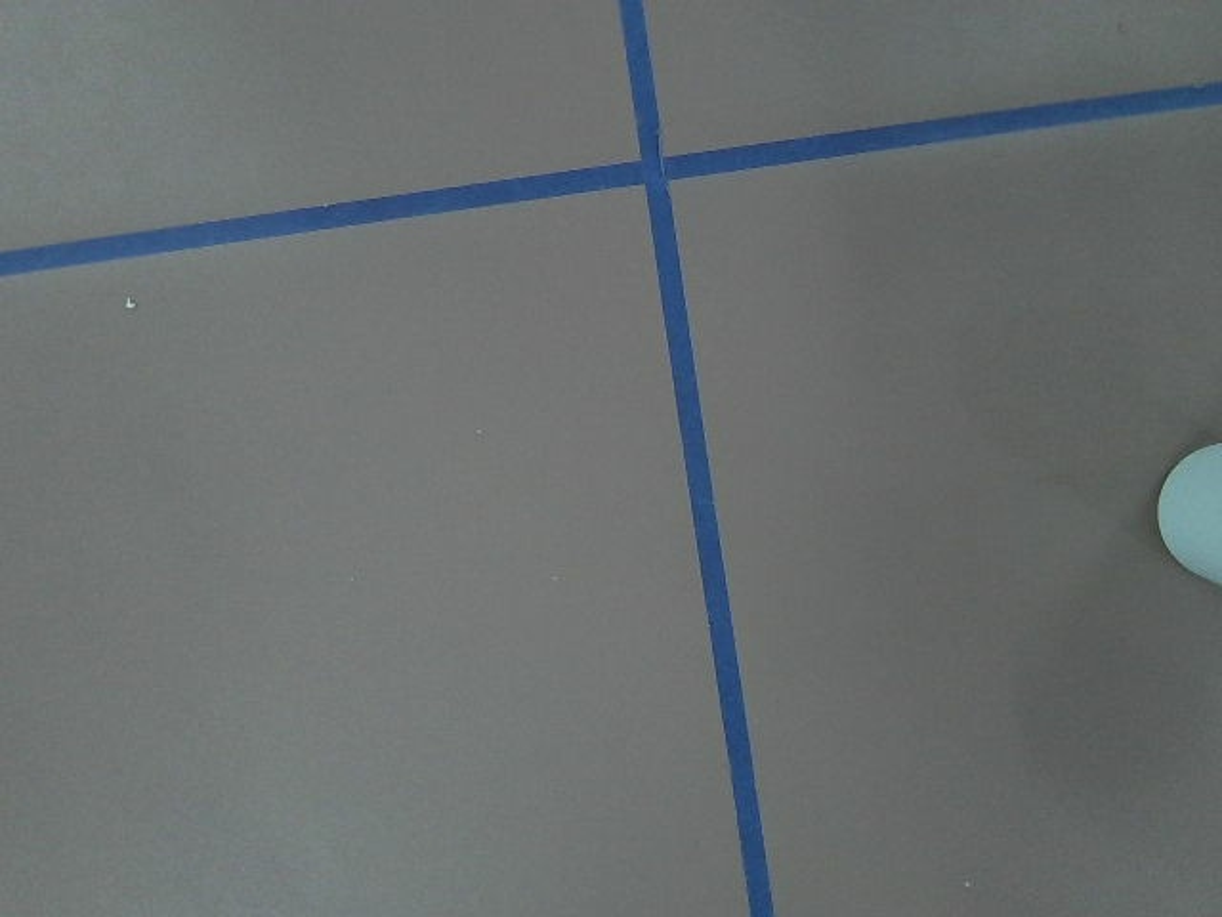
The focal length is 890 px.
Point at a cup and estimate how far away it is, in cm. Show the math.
Location: (1196, 512)
Edge pixels: (1188, 455), (1188, 570)
Size in the image = 570 - 455 = 115 px
True size ≈ 4.7 cm
Depth = focal length * true size / size in the image = 890 * 4.7 / 115 = 36.4 cm
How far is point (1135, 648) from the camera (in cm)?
37.9
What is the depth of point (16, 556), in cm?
37.3
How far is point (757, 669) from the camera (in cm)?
37.7
